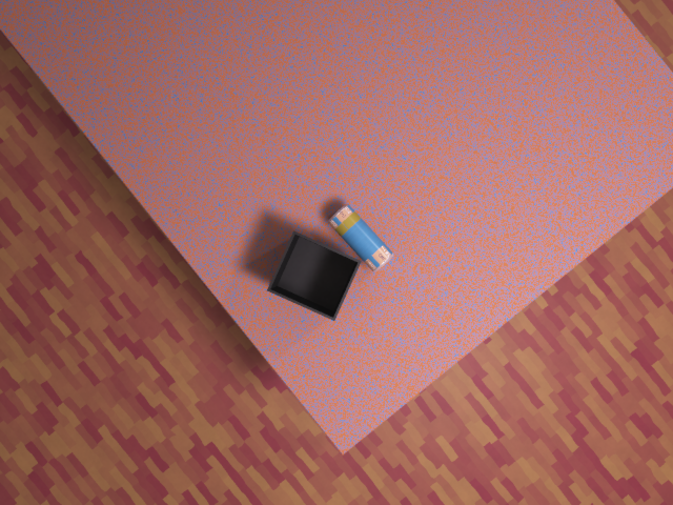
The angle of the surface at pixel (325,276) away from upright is 90 degrees.
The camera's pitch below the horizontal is 90 degrees.
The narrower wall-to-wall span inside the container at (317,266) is 106 mm.
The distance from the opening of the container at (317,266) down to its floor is 114 mm.
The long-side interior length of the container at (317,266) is 121 mm.
